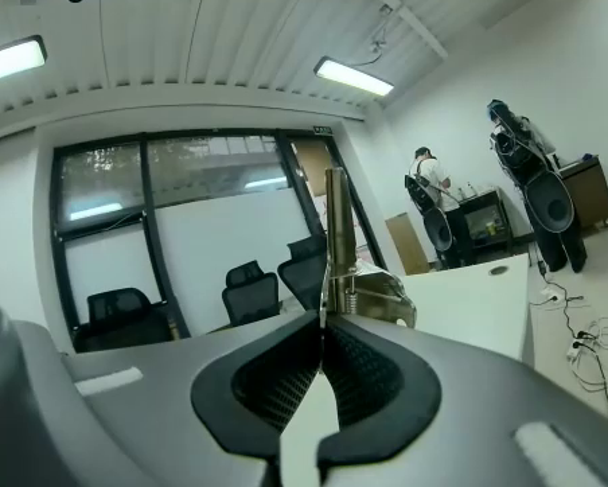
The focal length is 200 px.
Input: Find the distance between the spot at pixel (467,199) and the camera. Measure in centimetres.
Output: about 198.8 centimetres
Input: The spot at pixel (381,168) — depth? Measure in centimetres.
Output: about 282.3 centimetres
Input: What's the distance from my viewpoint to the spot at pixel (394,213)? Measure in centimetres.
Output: about 274.1 centimetres
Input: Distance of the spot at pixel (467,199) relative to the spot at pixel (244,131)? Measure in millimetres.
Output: about 2886 millimetres
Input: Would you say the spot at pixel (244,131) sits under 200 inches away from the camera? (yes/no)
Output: yes
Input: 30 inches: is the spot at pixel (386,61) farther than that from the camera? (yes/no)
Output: yes
